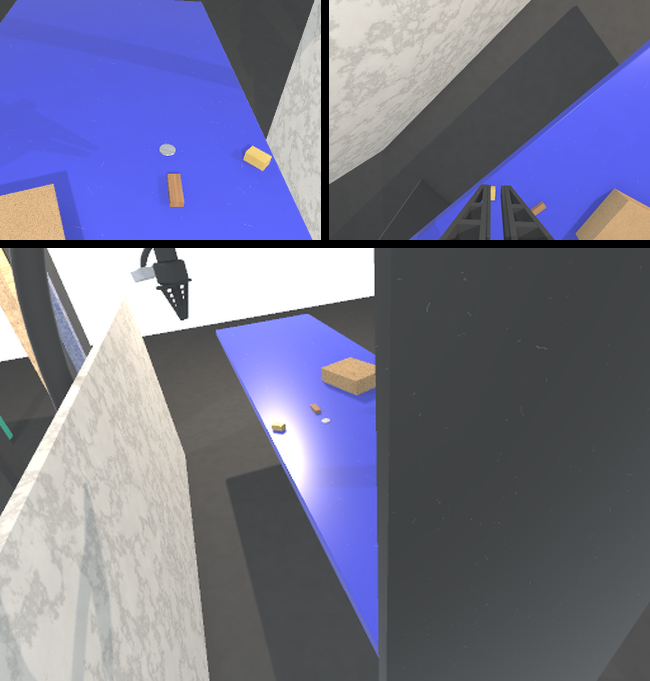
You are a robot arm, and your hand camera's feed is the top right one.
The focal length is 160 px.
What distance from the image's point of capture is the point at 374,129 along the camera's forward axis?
61.1cm

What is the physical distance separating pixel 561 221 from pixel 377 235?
156.6cm

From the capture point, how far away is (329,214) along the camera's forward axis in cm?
126.5

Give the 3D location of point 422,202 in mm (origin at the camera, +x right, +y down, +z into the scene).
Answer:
(-439, 545, 1049)

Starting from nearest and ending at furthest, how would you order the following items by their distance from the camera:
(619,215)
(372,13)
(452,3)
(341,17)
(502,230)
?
(341,17), (372,13), (452,3), (619,215), (502,230)

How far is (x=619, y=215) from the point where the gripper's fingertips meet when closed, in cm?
46.0

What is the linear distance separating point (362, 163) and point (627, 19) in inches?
77.03

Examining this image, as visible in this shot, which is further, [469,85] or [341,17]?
[469,85]

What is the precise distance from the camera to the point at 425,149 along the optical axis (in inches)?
44.48

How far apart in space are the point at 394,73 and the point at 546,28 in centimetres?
90.1

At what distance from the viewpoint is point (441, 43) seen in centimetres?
45.3

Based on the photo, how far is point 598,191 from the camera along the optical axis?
425 mm

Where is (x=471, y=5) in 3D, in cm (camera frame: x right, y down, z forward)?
(-4.6, -29.6, 41.1)

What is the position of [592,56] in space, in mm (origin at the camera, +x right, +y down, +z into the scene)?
(635, -389, 980)

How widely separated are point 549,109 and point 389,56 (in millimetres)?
948

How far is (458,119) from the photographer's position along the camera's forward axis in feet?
3.537

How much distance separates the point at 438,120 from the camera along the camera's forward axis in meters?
1.080

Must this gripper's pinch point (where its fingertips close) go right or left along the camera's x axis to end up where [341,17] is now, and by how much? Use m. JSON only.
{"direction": "left", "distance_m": 0.178}

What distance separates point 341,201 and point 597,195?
170.0 centimetres

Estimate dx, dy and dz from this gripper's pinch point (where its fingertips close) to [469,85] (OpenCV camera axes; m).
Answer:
(-0.131, -0.269, 0.920)

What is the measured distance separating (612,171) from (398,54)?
58.1 cm

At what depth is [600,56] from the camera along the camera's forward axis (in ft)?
3.213

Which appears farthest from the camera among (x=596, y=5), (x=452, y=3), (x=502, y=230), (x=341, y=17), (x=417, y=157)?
(x=417, y=157)

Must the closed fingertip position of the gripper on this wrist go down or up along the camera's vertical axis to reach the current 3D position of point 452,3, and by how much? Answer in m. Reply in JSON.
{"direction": "up", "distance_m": 0.293}

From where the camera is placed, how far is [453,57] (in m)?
0.645

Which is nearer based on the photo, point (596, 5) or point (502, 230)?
point (502, 230)

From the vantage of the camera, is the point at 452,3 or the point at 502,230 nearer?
the point at 452,3
